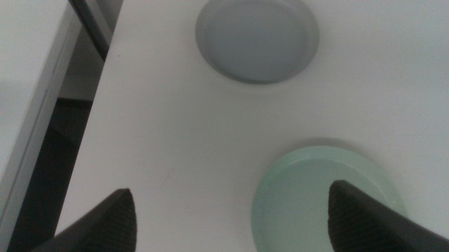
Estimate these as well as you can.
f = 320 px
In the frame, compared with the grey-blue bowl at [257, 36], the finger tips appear lower.
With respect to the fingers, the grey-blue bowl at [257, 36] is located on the right.
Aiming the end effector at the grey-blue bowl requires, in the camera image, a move up.
